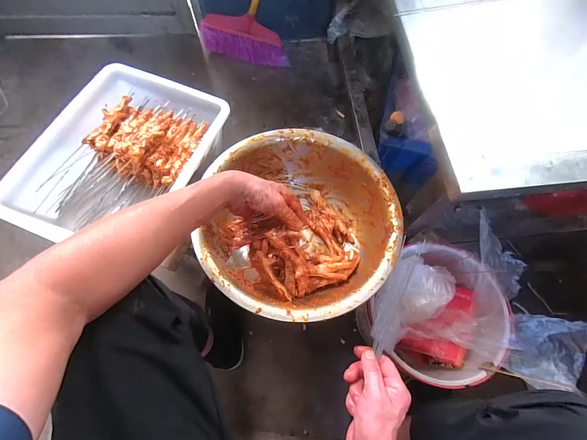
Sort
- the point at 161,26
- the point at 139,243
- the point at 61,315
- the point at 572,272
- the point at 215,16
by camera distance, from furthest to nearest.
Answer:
the point at 161,26 → the point at 215,16 → the point at 572,272 → the point at 139,243 → the point at 61,315

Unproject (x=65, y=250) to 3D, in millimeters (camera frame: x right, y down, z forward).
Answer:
(-185, 25, 231)

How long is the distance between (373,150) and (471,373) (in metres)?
0.520

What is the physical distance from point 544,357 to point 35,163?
3.005ft

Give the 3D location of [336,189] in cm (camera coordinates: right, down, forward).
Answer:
(8.4, -5.9, 56.3)

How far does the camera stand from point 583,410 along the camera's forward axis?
286 mm

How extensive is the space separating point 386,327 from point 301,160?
0.321 meters

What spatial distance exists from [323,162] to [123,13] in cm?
105.0

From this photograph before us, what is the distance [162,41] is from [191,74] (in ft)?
0.648

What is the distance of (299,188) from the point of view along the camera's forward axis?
581 mm

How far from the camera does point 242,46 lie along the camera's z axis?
99.1 centimetres

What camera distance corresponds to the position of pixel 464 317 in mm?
532

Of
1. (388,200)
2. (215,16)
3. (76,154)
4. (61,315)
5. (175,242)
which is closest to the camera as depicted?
(61,315)

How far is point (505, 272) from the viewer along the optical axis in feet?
1.711

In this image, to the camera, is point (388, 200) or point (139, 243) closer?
point (139, 243)

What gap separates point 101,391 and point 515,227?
898 millimetres

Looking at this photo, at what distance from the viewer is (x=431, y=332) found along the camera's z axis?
53.6cm

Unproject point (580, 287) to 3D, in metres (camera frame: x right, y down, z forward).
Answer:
(0.745, 0.175, 0.762)

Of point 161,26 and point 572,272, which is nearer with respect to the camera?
point 572,272

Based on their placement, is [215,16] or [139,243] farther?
[215,16]

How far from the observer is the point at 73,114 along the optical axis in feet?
1.793

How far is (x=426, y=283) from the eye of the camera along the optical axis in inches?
20.13

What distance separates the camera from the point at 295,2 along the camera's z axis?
0.958m
